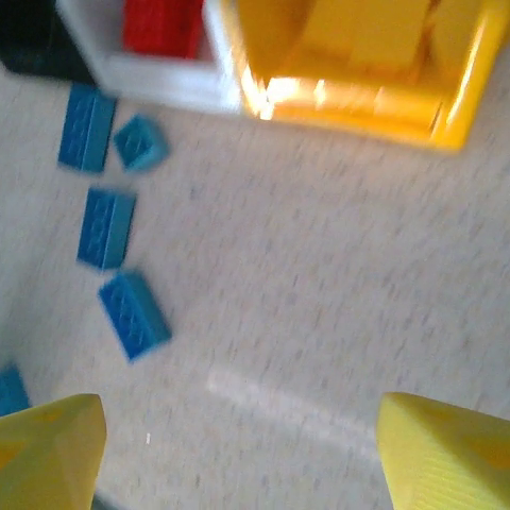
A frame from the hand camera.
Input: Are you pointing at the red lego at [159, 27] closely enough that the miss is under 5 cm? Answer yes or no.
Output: no
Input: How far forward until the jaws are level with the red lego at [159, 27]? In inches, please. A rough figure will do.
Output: 9 in
